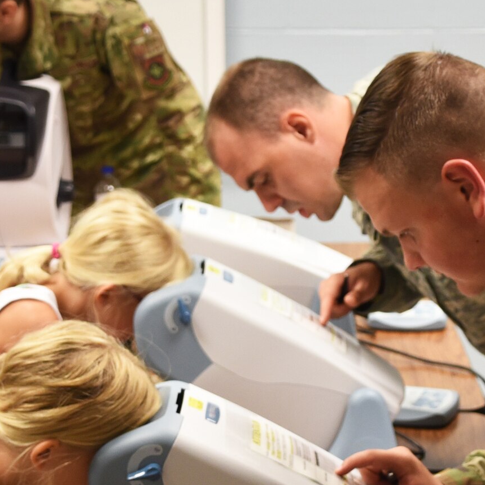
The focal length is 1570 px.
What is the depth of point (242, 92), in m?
2.673
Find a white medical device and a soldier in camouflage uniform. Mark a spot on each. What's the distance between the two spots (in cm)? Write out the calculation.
White medical device: pixel (226, 460), depth ≈ 191.8 cm
Soldier in camouflage uniform: pixel (483, 320), depth ≈ 262.1 cm
Offset in the image plane ≈ 42.9 cm
Depth offset = 262.1 - 191.8 = 70.3 cm
Straight-line distance = √(offset in the image plane² + depth offset²) = √(42.9² + 70.3²) = 82.4 cm
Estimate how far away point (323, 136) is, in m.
2.685
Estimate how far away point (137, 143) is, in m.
3.654
